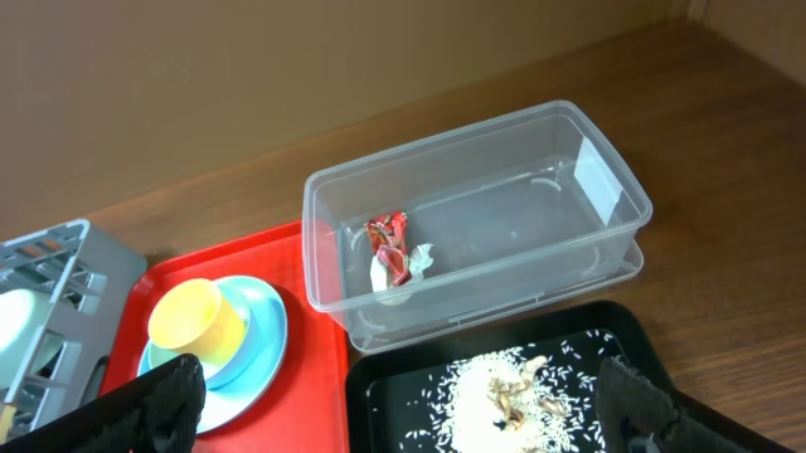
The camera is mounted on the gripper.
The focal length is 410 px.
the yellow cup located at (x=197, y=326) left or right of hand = left
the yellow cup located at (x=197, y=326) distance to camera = 398 mm
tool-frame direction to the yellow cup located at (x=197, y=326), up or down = down
